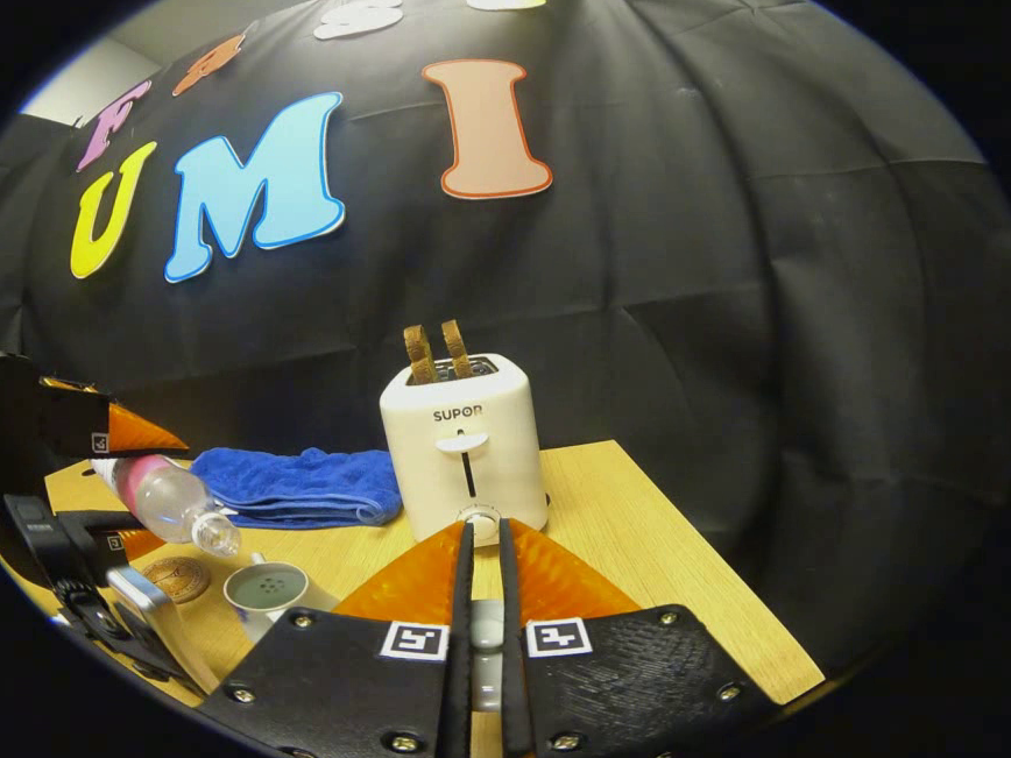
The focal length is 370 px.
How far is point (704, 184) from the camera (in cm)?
38.5
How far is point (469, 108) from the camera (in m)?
0.45
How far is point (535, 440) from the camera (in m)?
0.29
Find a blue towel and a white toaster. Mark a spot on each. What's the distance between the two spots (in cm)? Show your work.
Blue towel: at (317, 489), depth ≈ 37.0 cm
White toaster: at (457, 419), depth ≈ 26.5 cm
Difference in the image plane ≈ 20.5 cm
Depth difference = 37.0 − 26.5 = 10.5 cm
Straight-line distance = √(difference in the image plane² + depth difference²) = √(20.5² + 10.5²) = 23.0 cm
